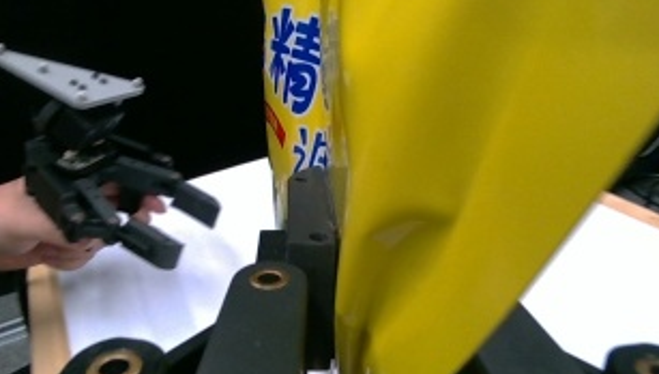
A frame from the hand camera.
What's the camera depth reading for point column 286, row 76? Give it in centimeters. No need to be exact.
That's 11cm.
How far is point column 602, row 237 from me, looking through this camera? Give it in centimeters. No need to be exact.
Estimated at 44cm.
Quick one: point column 59, row 181 or the pouch at pixel column 488, row 125, which is farther out from the camera?
Farther: point column 59, row 181
Please estimate how far point column 116, row 269 lies from the pouch at pixel column 488, row 125. Give it in centimeters. No need to be exact.
Somewhere around 45cm.
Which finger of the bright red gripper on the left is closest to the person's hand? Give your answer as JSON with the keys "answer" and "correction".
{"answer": null, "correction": "The gripper on the left isn't bright red; it is black with a grey plate on top."}
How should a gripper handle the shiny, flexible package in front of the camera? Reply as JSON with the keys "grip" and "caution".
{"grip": "Pinch it gently but firmly, with the fingers on opposite sides", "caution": "Avoid squeezing hard or pulling sharply, as the thin packaging could crumple or tear"}
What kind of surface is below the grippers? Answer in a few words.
A flat white surface
